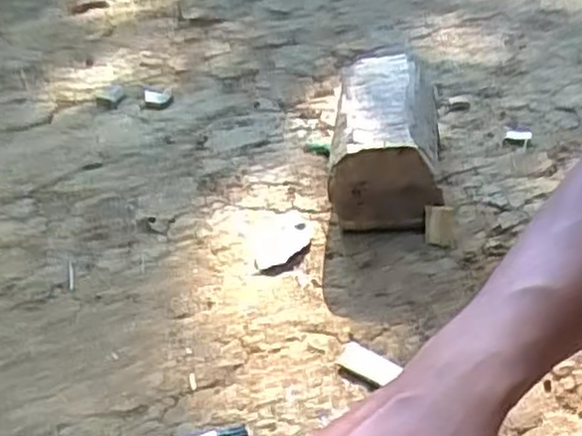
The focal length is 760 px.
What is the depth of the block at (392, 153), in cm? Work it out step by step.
Endpoints: (376, 56), (388, 231)
True size ≈ 22.8 cm
Size in the image = √((388 - 376)² + (231 - 56)²) = 175 px
Distance from the camera = focal length · true size / size in the image = 760 · 22.8 / 175 = 99.0 cm
